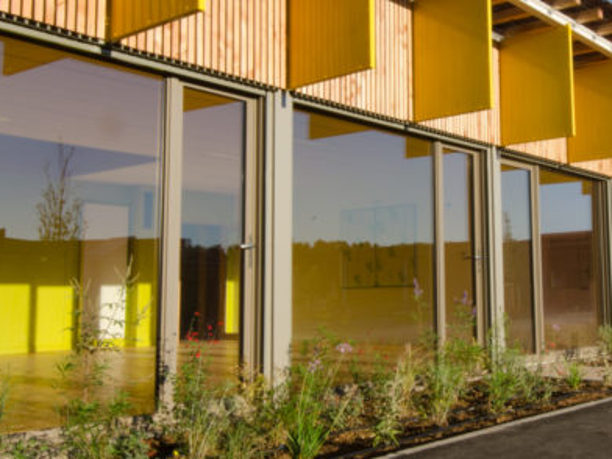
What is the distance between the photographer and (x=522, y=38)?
9.56m

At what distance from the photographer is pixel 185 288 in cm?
610

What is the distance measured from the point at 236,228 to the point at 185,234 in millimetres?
607

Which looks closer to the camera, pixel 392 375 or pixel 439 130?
pixel 392 375

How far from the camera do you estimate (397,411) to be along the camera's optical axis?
593 cm

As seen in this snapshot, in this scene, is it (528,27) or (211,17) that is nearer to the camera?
(211,17)

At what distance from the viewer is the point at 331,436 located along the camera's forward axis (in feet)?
19.2

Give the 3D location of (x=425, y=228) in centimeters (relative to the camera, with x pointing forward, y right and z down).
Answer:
(870, 128, -1)

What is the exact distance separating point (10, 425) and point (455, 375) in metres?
3.41

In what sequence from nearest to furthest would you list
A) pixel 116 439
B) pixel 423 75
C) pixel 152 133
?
1. pixel 116 439
2. pixel 152 133
3. pixel 423 75

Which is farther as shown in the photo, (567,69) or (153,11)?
(567,69)

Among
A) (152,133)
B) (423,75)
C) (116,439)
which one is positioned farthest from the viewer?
(423,75)

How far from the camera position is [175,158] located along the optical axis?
607cm

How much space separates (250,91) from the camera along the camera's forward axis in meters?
6.73

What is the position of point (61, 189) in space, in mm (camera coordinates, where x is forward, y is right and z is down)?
(5539, -1594, -271)

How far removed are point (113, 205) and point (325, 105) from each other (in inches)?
96.1

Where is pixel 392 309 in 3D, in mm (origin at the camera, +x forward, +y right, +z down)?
(8123, 864, 792)

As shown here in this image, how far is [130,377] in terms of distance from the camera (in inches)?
221

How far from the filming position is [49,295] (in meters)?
5.37

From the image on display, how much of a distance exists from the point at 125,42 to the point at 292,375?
2.84 metres

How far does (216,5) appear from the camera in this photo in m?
6.44

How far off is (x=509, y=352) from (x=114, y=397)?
4307 millimetres

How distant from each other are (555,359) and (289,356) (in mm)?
5133
